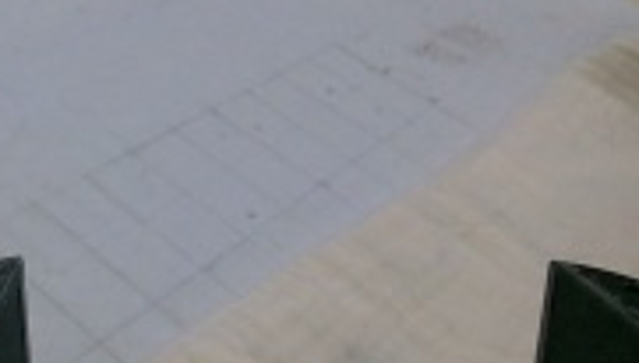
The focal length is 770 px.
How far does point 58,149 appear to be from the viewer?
0.751 ft

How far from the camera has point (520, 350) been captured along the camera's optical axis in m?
0.196

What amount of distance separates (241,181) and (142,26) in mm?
90

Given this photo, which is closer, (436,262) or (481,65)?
(436,262)

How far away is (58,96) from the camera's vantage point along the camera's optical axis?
24.9cm

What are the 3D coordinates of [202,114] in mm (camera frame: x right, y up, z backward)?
(-40, 23, -263)

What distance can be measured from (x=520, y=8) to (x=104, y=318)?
0.286 m

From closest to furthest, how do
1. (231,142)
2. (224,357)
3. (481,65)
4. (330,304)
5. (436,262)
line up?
(224,357)
(330,304)
(436,262)
(231,142)
(481,65)

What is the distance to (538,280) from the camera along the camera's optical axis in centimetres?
22.0

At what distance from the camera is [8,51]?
260 millimetres

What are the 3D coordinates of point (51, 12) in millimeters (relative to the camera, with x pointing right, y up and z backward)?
(-101, 64, -285)

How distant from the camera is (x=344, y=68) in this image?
0.312m

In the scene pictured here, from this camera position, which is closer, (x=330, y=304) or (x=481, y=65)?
(x=330, y=304)

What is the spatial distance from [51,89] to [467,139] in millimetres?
151

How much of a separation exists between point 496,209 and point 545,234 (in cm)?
1.6

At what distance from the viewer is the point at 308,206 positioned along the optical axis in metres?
0.243

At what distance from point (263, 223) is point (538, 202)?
0.280 ft

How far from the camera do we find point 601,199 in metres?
0.260

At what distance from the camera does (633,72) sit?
323 millimetres

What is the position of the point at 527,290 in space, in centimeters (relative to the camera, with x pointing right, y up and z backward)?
(5.5, -3.0, -21.5)

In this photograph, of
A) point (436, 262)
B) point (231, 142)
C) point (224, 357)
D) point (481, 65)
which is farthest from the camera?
point (481, 65)
